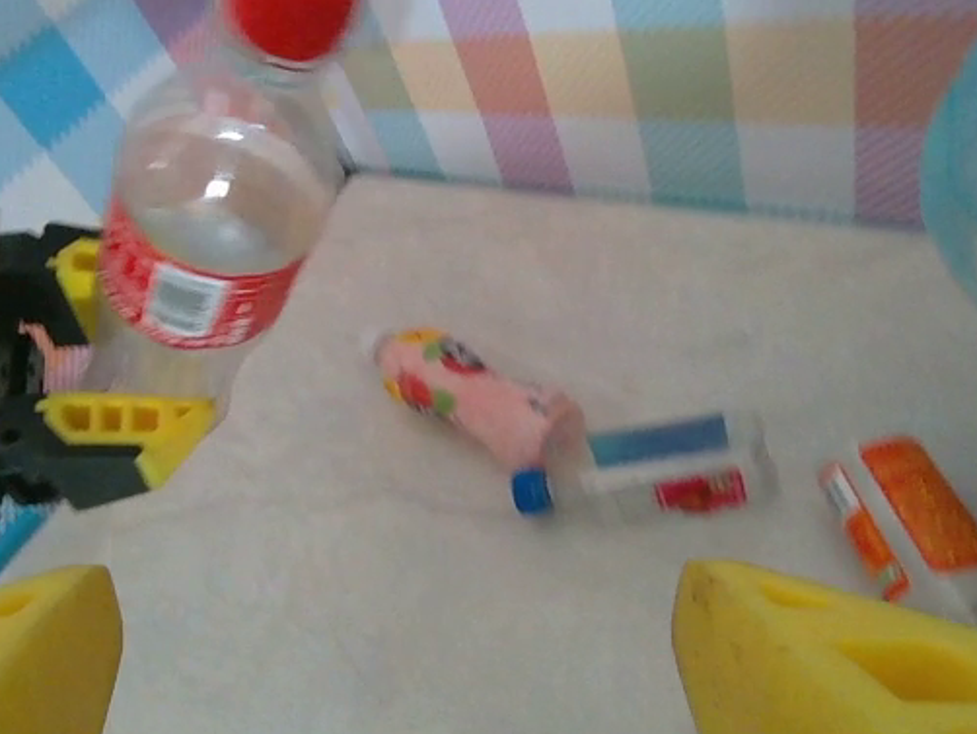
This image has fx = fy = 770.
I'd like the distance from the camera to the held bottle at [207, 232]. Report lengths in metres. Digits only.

0.205

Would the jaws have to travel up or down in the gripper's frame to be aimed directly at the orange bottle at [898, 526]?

down

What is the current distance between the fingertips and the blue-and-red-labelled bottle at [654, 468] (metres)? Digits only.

0.428

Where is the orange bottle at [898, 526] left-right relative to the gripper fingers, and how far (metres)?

right by 0.263

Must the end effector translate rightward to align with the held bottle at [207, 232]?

No.

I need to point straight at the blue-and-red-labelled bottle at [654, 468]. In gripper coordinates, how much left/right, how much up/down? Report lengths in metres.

right by 0.169 / down by 0.227

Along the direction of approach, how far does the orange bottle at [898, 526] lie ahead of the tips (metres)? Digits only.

0.235

